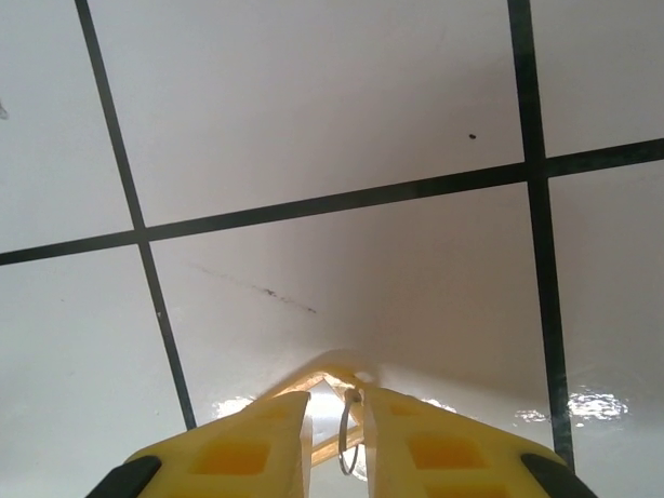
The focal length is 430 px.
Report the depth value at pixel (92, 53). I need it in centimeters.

Its depth is about 11.0 centimeters.

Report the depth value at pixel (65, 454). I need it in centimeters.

Its depth is about 14.5 centimeters.

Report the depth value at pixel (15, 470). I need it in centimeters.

Its depth is about 15.5 centimeters.

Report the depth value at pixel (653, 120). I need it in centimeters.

Its depth is about 8.0 centimeters.

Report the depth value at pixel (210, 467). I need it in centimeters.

Its depth is about 6.9 centimeters.

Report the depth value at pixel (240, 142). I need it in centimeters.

Its depth is about 10.4 centimeters.

